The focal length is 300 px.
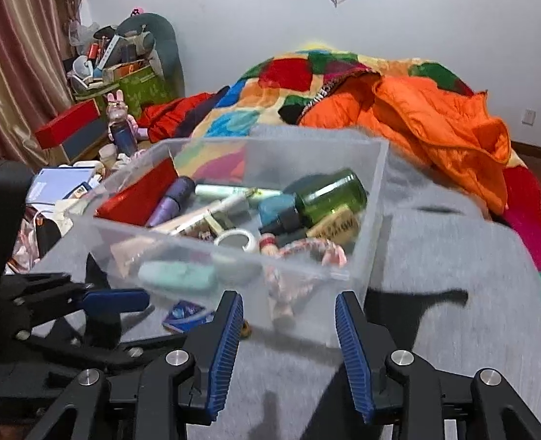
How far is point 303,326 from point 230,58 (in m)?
1.854

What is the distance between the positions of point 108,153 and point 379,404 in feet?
4.070

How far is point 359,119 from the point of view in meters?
0.476

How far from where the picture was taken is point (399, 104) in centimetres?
40.4

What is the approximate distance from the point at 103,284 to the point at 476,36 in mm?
1842

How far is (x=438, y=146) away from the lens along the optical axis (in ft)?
1.162

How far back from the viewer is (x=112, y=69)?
1469 mm

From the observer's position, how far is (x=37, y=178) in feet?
2.721

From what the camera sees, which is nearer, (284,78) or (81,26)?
(284,78)

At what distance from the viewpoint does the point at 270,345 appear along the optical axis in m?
0.188

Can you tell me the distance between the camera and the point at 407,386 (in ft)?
0.206

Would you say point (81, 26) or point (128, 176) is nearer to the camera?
point (128, 176)

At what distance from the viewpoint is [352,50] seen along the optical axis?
4.733 ft

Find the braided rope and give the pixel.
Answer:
(316,252)

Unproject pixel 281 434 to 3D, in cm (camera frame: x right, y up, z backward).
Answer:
(0.4, -11.9, -13.7)

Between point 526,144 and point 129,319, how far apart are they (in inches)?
84.06

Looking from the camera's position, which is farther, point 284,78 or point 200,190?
point 284,78

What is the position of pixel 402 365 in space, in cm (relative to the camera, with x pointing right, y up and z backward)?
(3.5, -3.9, -6.9)
